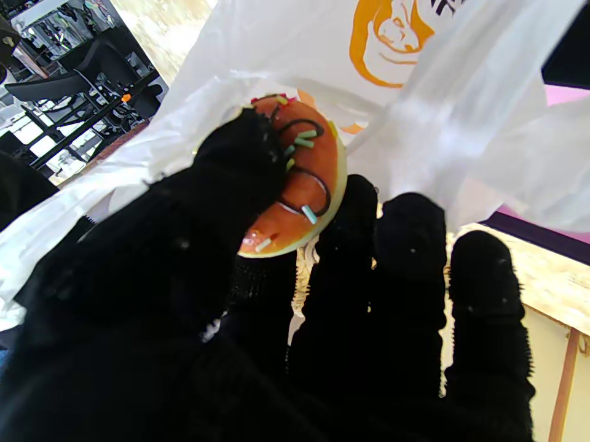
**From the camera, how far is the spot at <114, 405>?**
Approximately 4.9 centimetres

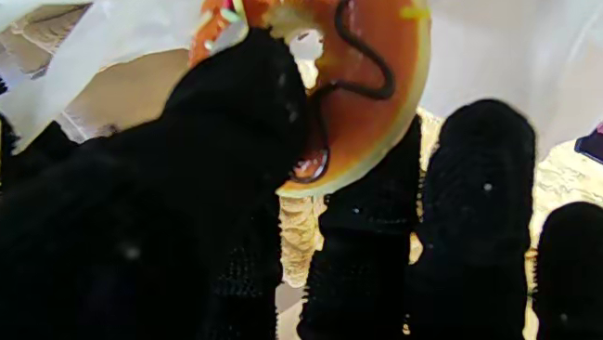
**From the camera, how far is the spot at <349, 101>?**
Approximately 10.3 centimetres

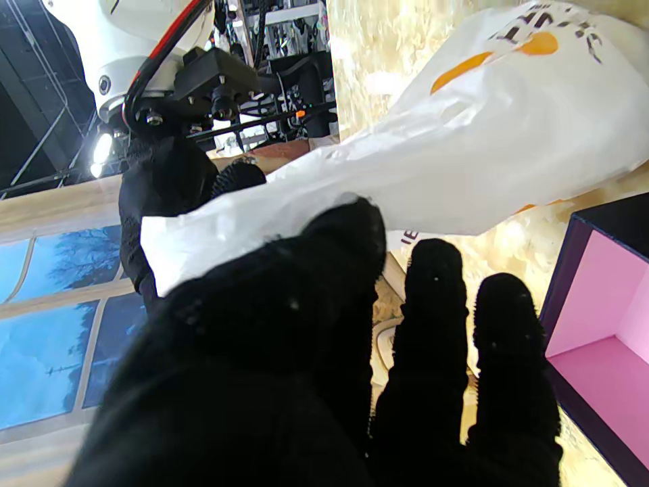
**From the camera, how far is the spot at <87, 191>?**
Approximately 107.5 centimetres

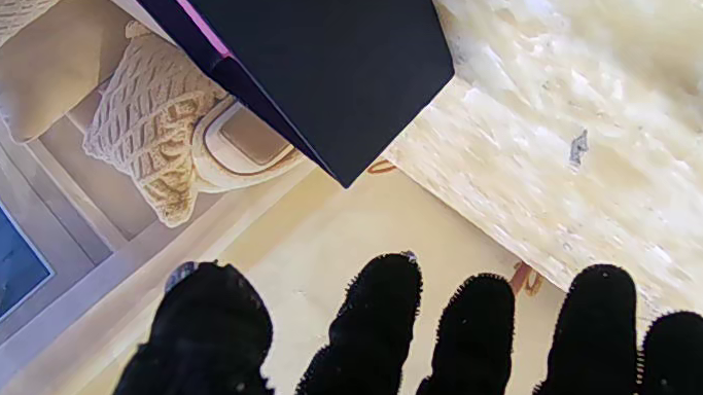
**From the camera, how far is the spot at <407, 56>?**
Approximately 23.8 centimetres

